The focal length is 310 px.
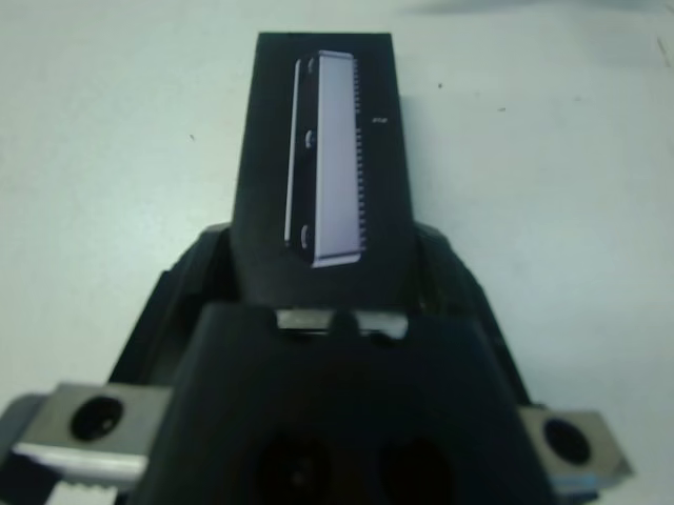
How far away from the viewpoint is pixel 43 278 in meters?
0.159

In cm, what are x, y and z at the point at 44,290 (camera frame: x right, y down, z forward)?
(-14.1, 1.9, 15.8)

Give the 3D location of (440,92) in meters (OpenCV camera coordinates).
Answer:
(0.063, -0.083, 0.159)

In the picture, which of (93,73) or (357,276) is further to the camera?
(93,73)

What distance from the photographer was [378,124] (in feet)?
0.353

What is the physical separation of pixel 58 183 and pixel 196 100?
0.088m

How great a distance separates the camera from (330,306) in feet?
0.283

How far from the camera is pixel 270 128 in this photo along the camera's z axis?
0.108m

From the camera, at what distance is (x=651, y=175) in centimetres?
14.2

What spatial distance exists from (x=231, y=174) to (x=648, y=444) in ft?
0.731

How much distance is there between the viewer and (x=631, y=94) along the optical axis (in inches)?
5.91

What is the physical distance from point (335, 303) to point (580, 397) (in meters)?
0.122

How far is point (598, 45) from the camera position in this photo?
15.7 centimetres

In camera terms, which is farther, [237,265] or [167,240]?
[167,240]

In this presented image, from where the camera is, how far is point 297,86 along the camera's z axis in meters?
0.114

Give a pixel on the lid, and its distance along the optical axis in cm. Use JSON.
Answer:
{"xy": [319, 168], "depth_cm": 10.2}

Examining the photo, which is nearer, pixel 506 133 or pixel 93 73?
pixel 506 133

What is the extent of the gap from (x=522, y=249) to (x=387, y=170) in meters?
0.085
